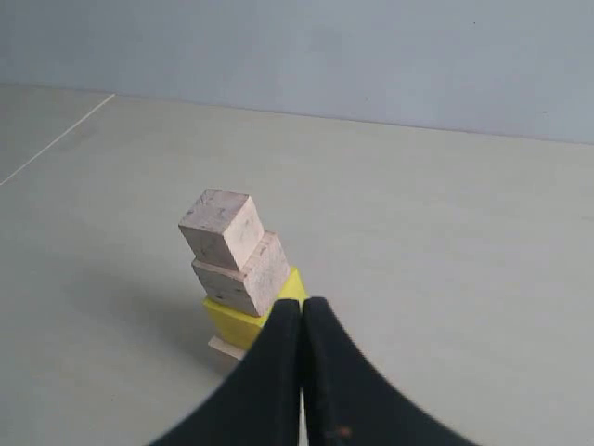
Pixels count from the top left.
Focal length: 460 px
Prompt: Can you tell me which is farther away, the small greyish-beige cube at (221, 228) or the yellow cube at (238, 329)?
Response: yellow cube

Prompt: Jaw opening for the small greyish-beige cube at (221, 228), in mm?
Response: 55

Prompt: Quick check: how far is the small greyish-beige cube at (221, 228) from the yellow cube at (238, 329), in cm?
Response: 11.2

